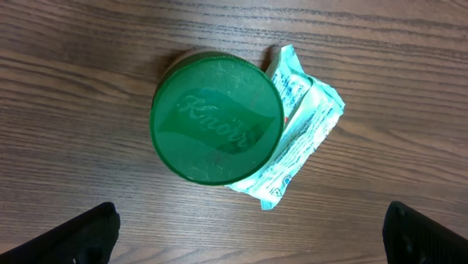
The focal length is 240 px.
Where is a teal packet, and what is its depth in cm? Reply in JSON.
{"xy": [300, 125], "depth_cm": 18.1}
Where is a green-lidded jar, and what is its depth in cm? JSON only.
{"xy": [218, 116], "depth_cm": 11.3}
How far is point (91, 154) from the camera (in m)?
0.190
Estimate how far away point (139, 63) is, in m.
0.175
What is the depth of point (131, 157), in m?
0.198
